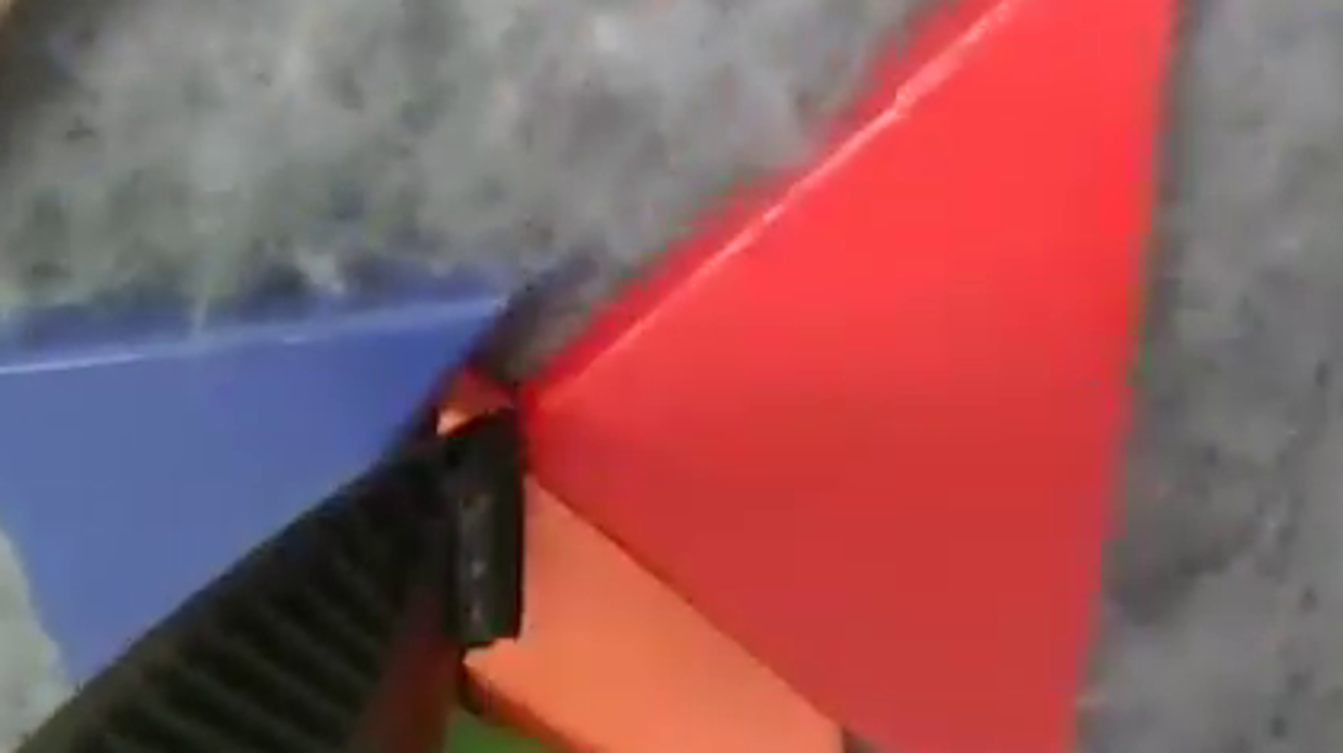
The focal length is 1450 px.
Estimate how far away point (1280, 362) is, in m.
0.118
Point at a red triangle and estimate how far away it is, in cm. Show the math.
Position in the image: (850, 422)
Opposite edges: (658, 272), (1133, 349)
Size in the image = sqrt((1133 - 658)**2 + (349 - 272)**2) = 481 px
Physical size ~ 3.6 cm
Distance = focal length * physical size / size in the image = 1450 * 3.6 / 481 = 10.9 cm
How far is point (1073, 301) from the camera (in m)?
0.107
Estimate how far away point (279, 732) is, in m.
0.088
